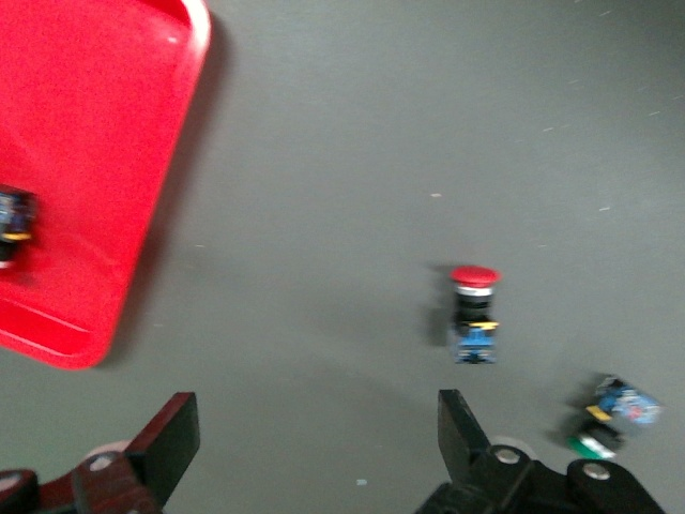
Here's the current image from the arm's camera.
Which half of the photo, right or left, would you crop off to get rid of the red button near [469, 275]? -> right
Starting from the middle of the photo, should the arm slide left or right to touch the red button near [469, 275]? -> right
